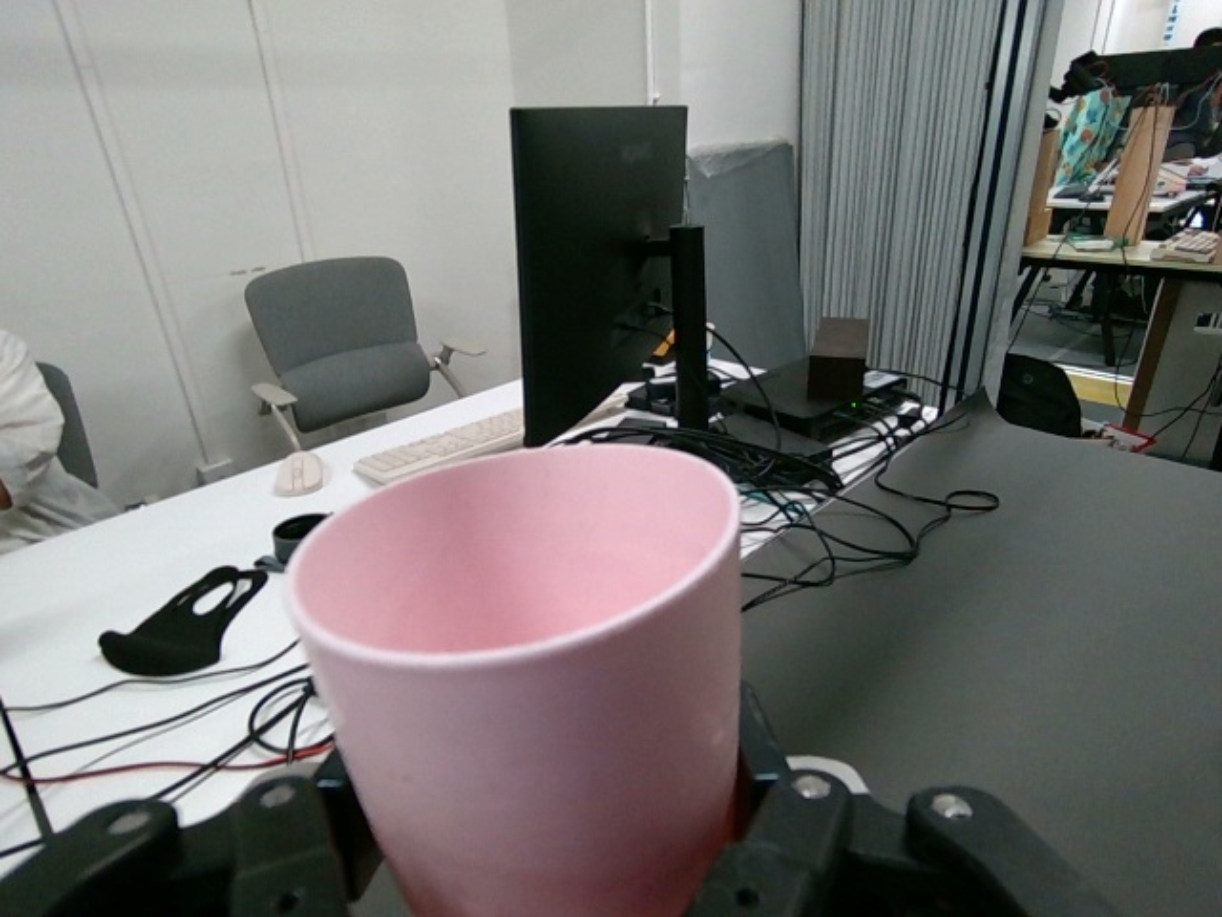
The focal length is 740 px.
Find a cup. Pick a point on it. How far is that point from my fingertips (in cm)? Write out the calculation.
Where the fingertips would meet: pixel (570, 746), depth ≈ 16.4 cm
Cup: pixel (516, 619), depth ≈ 15.5 cm
Ahead = object depth - fingertip depth = 15.5 - 16.4 = -0.9 cm
Right of the fingertips ≈ -1.1 cm
Down from the fingertips ≈ -3.0 cm
Total distance = √(ahead² + right² + down²) = √((-0.9)² + (-1.1)² + (-3.0)²) = 3.3 cm
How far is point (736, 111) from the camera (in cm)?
218.7
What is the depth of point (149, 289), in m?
1.866
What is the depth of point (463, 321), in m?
2.552
